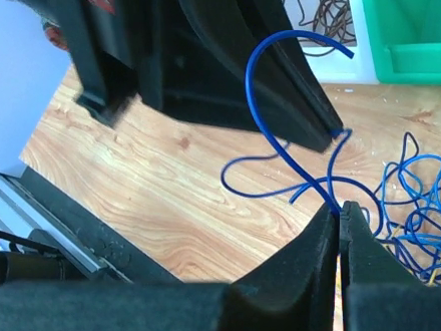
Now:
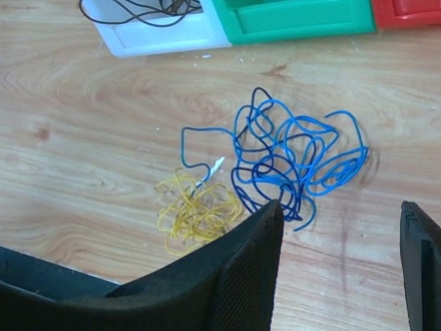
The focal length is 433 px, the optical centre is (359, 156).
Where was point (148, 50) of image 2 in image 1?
hidden
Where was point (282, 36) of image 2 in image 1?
[435, 81]
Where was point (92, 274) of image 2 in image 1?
hidden
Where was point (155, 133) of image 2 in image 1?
[284, 161]
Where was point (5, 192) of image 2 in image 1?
[142, 190]
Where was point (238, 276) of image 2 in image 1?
on the gripper
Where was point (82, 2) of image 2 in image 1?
hidden
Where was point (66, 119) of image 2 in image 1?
[206, 133]
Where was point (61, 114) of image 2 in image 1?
[203, 127]
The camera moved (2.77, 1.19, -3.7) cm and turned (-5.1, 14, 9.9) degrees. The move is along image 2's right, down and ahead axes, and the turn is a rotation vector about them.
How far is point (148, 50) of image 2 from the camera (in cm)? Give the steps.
Same point in image 1: hidden, so can't triangulate
Depth ≈ 36.9 cm
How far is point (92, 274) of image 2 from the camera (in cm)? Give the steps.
Same point in image 1: hidden, so can't triangulate
Depth ≈ 38.0 cm
